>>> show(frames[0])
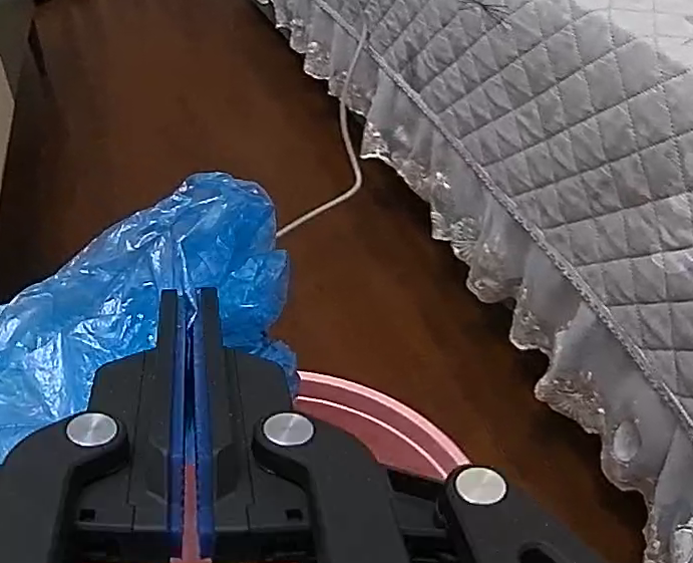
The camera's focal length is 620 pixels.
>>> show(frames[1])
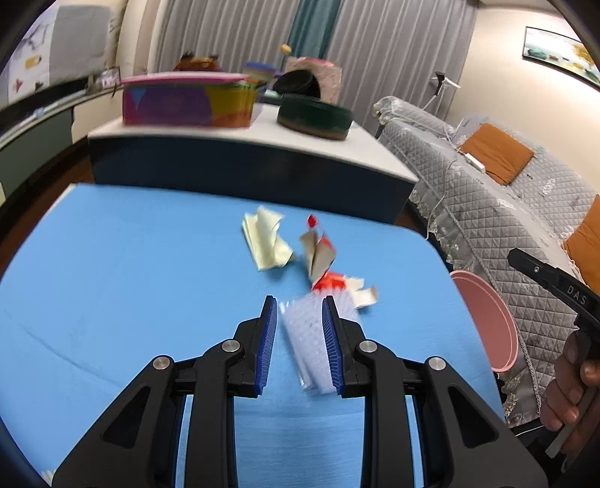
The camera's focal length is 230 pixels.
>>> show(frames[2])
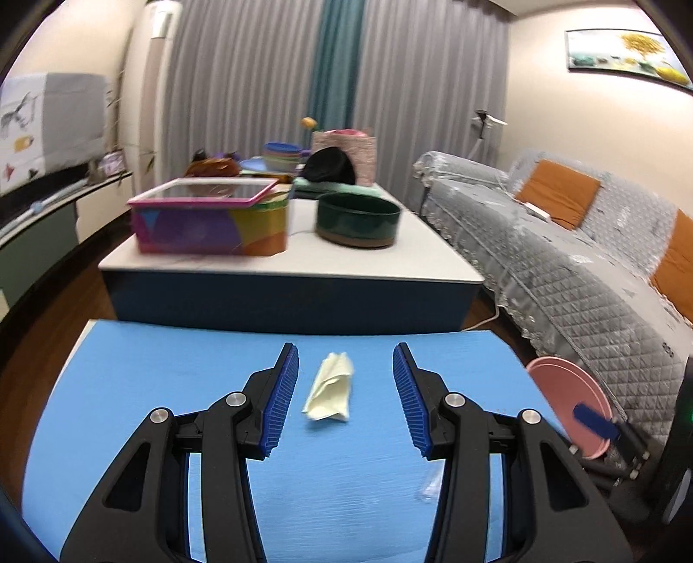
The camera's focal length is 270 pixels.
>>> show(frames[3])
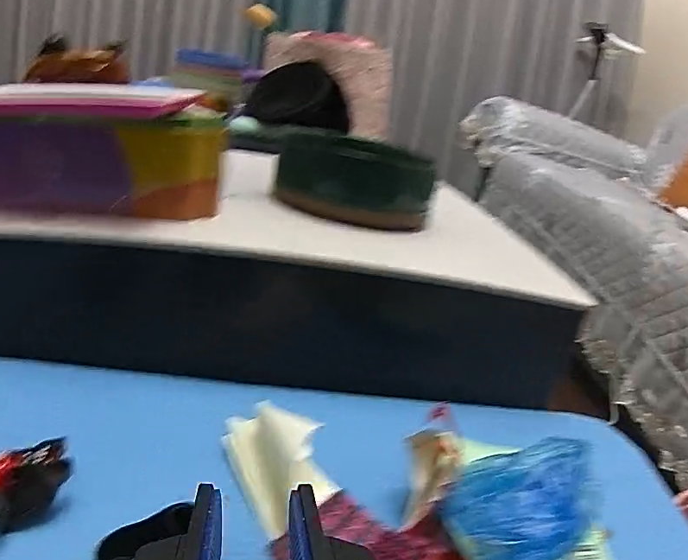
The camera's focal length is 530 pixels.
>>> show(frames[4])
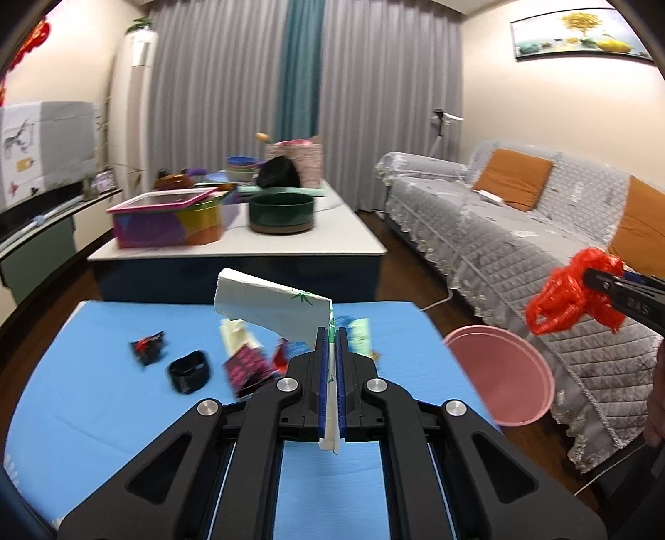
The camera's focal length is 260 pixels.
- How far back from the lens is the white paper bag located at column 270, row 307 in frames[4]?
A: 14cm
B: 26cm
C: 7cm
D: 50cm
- A
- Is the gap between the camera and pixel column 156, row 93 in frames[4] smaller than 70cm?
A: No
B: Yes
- A
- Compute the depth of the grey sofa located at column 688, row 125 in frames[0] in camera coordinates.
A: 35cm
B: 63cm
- A
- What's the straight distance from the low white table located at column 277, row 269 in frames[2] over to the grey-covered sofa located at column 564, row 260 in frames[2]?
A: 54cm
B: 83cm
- B
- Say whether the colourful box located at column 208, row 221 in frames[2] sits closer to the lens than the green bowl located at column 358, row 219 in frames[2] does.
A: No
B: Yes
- B
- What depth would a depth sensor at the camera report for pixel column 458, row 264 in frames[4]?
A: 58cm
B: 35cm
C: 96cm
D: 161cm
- C
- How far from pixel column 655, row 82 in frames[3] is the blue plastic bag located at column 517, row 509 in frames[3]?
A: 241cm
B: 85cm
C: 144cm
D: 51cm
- A
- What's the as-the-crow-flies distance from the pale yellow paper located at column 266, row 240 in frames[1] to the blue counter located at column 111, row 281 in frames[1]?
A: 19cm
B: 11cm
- A
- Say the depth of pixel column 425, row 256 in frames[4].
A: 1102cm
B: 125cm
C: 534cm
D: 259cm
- B
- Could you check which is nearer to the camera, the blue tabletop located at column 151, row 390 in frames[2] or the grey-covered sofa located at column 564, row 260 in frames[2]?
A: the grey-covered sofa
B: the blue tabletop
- B
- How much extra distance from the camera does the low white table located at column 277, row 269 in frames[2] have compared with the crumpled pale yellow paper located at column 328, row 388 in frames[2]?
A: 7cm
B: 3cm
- A
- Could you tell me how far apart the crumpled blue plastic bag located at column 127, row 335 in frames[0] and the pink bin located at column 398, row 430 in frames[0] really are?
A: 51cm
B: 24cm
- B
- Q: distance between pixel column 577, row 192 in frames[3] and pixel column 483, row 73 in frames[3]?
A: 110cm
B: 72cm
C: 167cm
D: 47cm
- A
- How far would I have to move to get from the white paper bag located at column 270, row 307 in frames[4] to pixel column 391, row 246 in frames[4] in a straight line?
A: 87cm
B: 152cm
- B
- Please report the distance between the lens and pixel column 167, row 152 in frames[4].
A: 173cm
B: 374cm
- A
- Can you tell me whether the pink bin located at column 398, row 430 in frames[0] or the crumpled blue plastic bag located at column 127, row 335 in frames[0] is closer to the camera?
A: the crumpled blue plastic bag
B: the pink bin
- A
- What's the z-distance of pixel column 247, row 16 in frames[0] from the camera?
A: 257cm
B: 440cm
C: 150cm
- C
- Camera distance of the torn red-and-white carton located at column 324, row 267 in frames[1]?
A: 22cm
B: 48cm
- A
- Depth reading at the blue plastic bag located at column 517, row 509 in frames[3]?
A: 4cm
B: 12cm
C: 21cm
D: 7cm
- C
